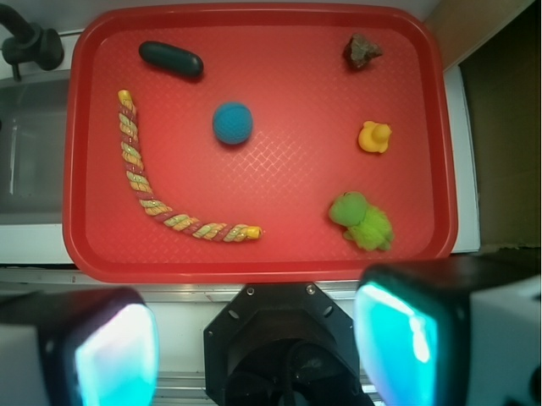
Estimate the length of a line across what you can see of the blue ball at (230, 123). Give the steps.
Real span ~ 3.7 cm
Edge pixels: (212, 123), (252, 123)
Span in pixels = 252 - 212 = 40 px
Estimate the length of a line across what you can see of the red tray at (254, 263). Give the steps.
Real span ~ 37.8 cm
Edge pixels: (66, 143), (450, 143)
Span in pixels = 450 - 66 = 384 px
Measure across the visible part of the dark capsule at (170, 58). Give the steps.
Real span ~ 2.4 cm
Edge pixels: (167, 70), (175, 46)
Span in pixels = sqrt((175 - 167)**2 + (70 - 46)**2) = 25 px
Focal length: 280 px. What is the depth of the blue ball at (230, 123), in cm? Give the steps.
Depth = focal length * real span / span in pixels = 280 * 3.7 / 40 = 25.9 cm
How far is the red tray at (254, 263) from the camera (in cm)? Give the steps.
Depth = focal length * real span / span in pixels = 280 * 37.8 / 384 = 27.6 cm
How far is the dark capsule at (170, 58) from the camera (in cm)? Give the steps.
Depth = focal length * real span / span in pixels = 280 * 2.4 / 25 = 26.9 cm
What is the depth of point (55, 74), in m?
0.283
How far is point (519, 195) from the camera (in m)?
0.243
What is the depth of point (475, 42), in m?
0.233
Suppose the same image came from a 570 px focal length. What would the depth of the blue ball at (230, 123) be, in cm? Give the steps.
Depth = focal length * real span / span in pixels = 570 * 3.7 / 40 = 52.7 cm
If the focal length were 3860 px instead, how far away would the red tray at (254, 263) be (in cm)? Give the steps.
Depth = focal length * real span / span in pixels = 3860 * 37.8 / 384 = 380.0 cm
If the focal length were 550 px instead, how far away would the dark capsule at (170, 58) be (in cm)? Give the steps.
Depth = focal length * real span / span in pixels = 550 * 2.4 / 25 = 52.8 cm
